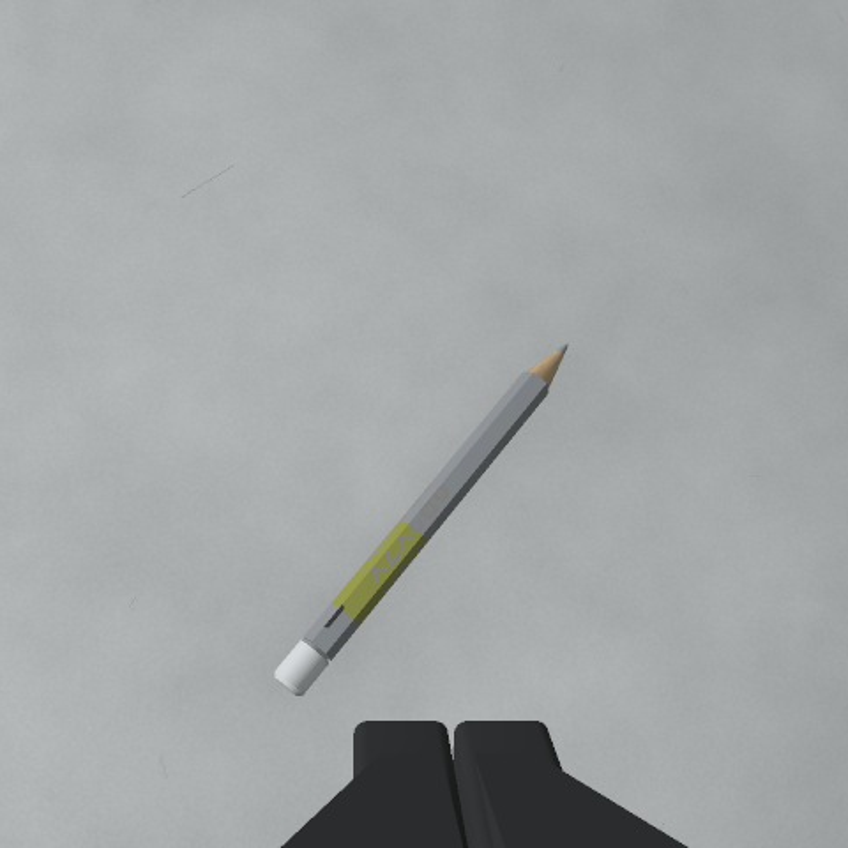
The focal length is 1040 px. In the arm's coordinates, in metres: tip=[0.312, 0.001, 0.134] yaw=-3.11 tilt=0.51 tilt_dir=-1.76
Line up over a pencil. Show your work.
Pencil: at (416, 529)
Where the gripper would land: (336, 745)
Error right in the picture ≈ 0.016 m
Error up in the picture ≈ 0.046 m
Picture right, in the arm's axes = (cos(yaw), sin(yaw)) = (cos(-3.11), sin(-3.11)) = (-1.000, -0.032)
Picture up, in the arm's axes = (-sin(yaw), cos(yaw)) = (0.032, -1.000)
Move = error right * picture right + error up * picture up = 0.016 * (-1.000, -0.032) + 0.046 * (0.032, -1.000) = (-0.015, -0.047) m
Goal = tip + move = (0.312, 0.001) + (-0.015, -0.047) = (0.297, -0.046) m
Length of the move = sqrt((-0.015)^2 + (-0.047)^2) = 0.049 m
Lined up before the move (within 0.02 m)? 0.049 >= 0.02, so no
